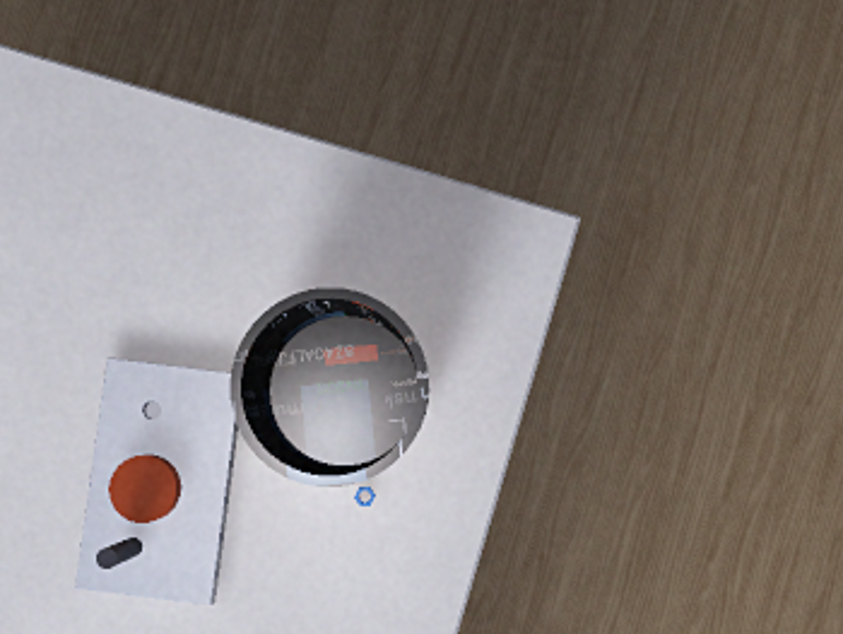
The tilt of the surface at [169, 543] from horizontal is 0°.
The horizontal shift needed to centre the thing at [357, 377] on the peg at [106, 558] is 13.5 cm.
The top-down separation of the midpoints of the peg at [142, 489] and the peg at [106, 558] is 3.1 cm.
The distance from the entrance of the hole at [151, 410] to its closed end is 0.6 cm.
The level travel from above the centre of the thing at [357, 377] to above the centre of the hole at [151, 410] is 10.0 cm.
